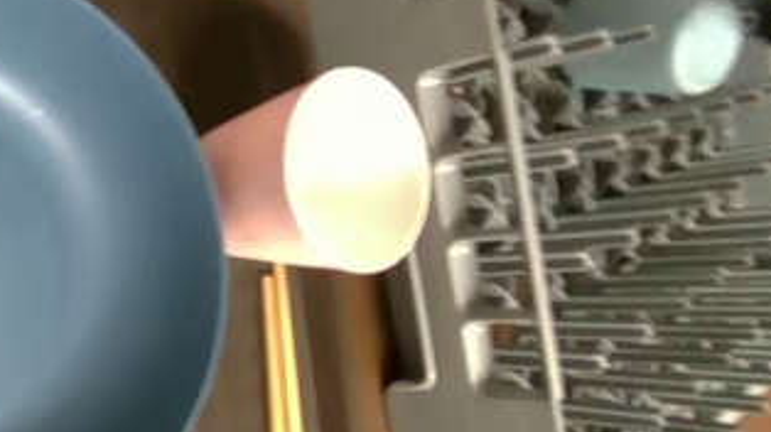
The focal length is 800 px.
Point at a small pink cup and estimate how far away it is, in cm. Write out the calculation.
Location: (317, 158)
Edges: (222, 199), (426, 155)
Size in the image = √((426 - 222)² + (199 - 155)²) = 209 px
Actual size ≈ 8.4 cm
Distance = focal length × actual size / size in the image = 800 × 8.4 / 209 = 32.2 cm
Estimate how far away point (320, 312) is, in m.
0.39
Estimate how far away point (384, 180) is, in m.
0.32
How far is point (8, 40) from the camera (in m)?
0.27
